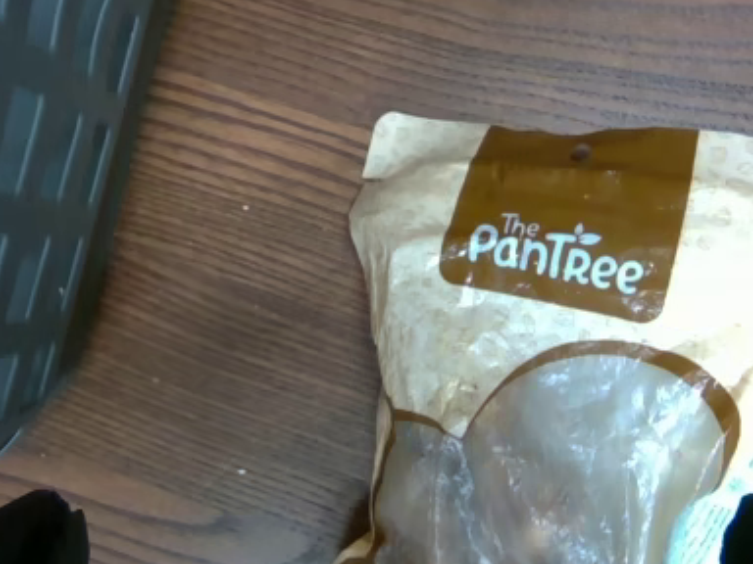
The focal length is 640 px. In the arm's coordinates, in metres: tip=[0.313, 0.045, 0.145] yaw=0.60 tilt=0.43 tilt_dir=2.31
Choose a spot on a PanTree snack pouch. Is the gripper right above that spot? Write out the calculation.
PanTree snack pouch: at (604, 267)
Spot straight below the gripper: (401, 399)
Error right in the image ≈ 0.062 m
Error up in the image ≈ 0.043 m
Image right, in the arm's axes = (cos(yaw), sin(yaw)) = (cos(0.60), sin(0.60)) = (0.825, 0.565)
Image up, in the arm's axes = (-sin(yaw), cos(yaw)) = (-0.565, 0.825)
Move = error right * image right + error up * image up = 0.062 * (0.825, 0.565) + 0.043 * (-0.565, 0.825) = (0.027, 0.071) m
Target = tip + move = (0.313, 0.045) + (0.027, 0.071) = (0.340, 0.116) m
Distance to move = sqrt(0.027^2 + 0.071^2) = 0.076 m
Lined up (within 0.02 m)? 0.076 >= 0.02, so no
